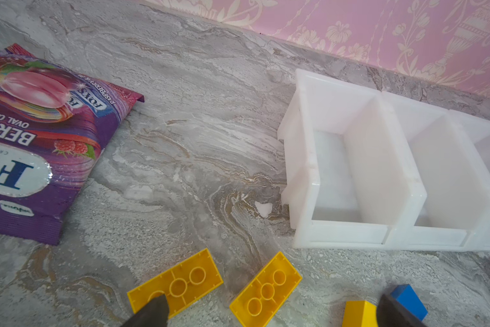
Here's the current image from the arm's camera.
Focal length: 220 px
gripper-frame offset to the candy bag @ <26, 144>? 201 mm to the left, 34 mm up, 114 mm forward.
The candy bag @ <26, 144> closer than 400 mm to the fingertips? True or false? True.
